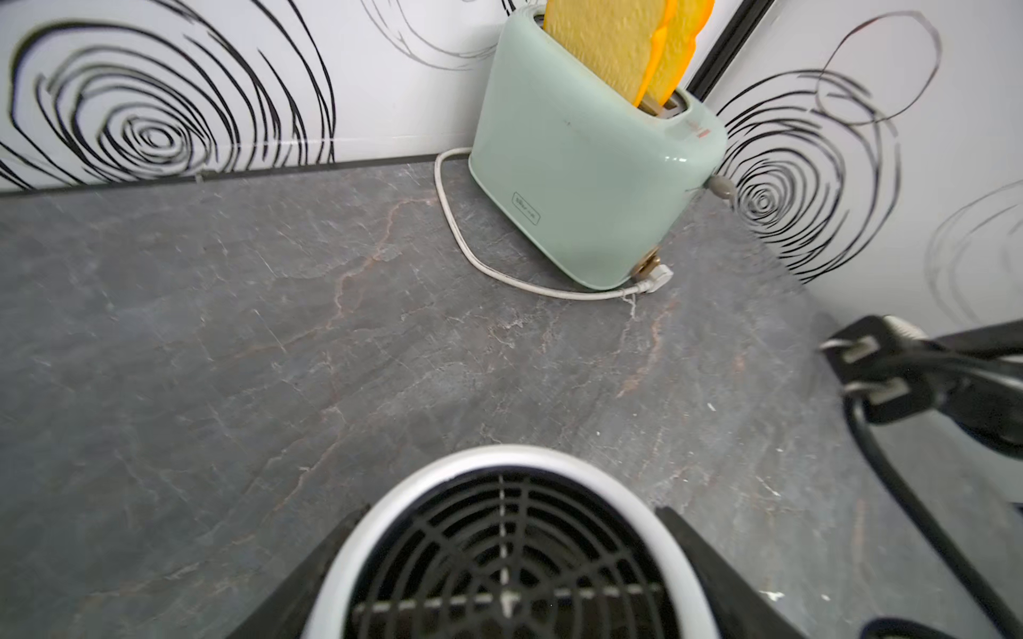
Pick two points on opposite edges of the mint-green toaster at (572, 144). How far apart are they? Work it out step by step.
Actual size: about 21.6 cm
Endpoints: (488, 84), (676, 219)
Size in the image = sqrt((676 - 488)^2 + (219 - 84)^2) = 231 px
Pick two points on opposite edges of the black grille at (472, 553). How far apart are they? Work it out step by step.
Actual size: about 5.3 cm
Endpoints: (372, 553), (648, 553)
Size in the image = 648 - 372 = 276 px
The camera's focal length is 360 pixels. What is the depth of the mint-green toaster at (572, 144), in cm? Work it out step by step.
Depth = focal length * actual size / size in the image = 360 * 21.6 / 231 = 33.7 cm
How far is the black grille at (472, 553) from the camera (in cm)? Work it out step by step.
Depth = focal length * actual size / size in the image = 360 * 5.3 / 276 = 6.9 cm
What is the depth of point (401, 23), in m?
0.344
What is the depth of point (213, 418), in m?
0.234
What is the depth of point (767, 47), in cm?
56.3
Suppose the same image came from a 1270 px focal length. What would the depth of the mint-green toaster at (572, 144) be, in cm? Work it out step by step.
Depth = focal length * actual size / size in the image = 1270 * 21.6 / 231 = 118.8 cm
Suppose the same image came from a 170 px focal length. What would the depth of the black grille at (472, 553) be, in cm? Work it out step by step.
Depth = focal length * actual size / size in the image = 170 * 5.3 / 276 = 3.3 cm
